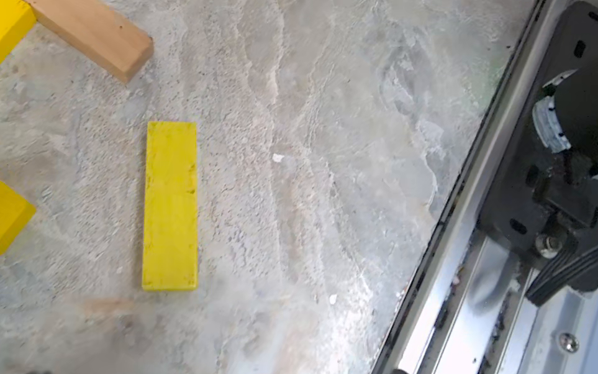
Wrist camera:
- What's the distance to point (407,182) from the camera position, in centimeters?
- That's 28.3 cm.
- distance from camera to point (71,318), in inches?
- Maybe 8.0 in.
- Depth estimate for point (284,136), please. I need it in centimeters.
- That's 26.5 cm.
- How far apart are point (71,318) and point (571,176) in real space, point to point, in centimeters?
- Just about 30.0 cm.
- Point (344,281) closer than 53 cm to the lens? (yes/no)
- Yes.
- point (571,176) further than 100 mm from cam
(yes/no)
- Yes.
